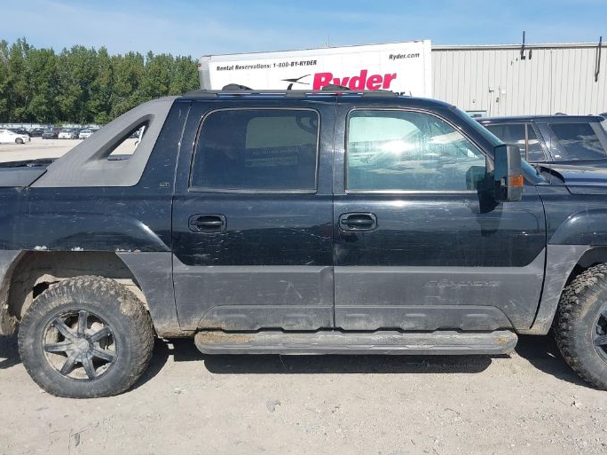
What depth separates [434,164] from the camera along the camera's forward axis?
11.7 ft

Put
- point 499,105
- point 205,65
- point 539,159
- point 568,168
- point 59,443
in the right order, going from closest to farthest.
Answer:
point 59,443 < point 568,168 < point 539,159 < point 205,65 < point 499,105

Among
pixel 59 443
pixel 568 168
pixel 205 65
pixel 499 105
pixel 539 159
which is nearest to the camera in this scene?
pixel 59 443

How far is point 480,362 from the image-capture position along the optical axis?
13.8 feet

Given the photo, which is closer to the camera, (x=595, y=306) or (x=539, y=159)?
(x=595, y=306)

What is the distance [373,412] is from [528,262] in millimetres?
1331

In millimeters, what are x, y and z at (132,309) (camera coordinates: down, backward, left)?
(528, -3693, 1095)

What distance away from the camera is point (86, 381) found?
148 inches

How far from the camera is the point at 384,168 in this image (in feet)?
11.7

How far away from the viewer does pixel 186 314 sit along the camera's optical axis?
365 cm

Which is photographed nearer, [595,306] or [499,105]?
[595,306]

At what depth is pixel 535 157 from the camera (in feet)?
25.1

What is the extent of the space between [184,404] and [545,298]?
7.81 feet

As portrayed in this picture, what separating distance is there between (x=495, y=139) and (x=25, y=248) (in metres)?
3.06

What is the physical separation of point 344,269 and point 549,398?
156 cm

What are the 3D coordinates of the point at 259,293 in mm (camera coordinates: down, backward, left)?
(409, -3569, 273)

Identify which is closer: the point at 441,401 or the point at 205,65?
the point at 441,401

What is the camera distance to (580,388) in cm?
373

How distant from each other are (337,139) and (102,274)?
1.82 metres

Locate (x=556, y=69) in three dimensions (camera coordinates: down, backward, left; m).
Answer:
(-6.42, -22.70, -10.30)

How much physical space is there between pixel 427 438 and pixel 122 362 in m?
1.96

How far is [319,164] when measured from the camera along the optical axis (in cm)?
357

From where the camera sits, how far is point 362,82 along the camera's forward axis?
13.3 metres
